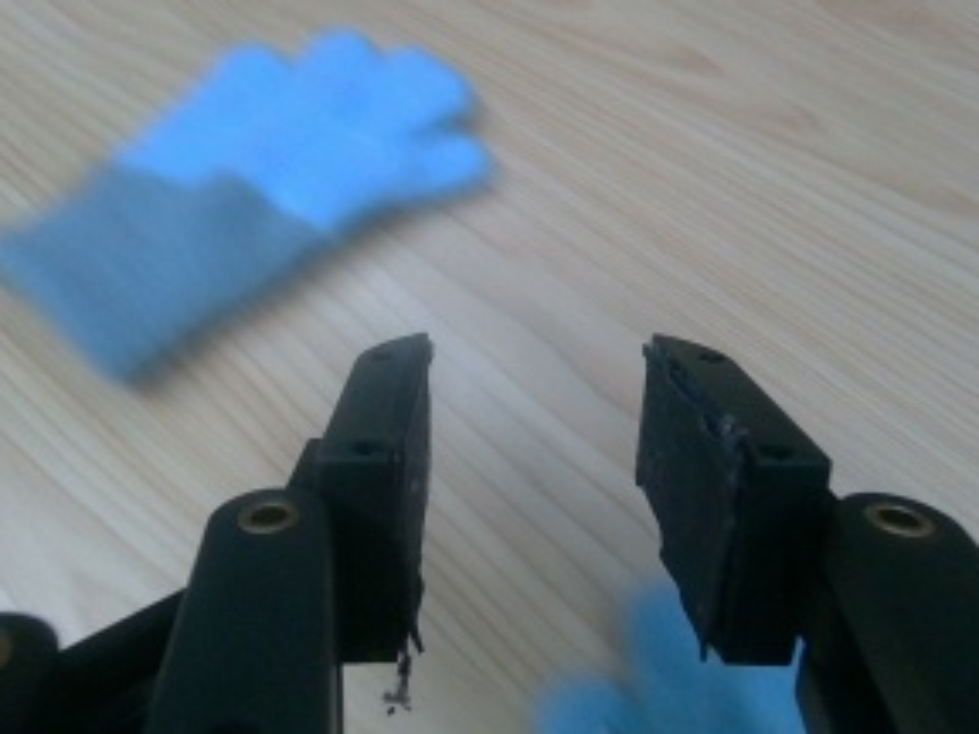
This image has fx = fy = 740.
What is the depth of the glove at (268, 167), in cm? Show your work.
Real size ≈ 13.0 cm
Edges: (32, 302), (446, 67)
Size in the image = √((446 − 32)² + (302 − 67)²) = 476 px
Distance = focal length × real size / size in the image = 740 × 13.0 / 476 = 20.2 cm
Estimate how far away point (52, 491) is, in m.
0.170
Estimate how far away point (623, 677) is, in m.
0.149
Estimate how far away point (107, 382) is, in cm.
18.2
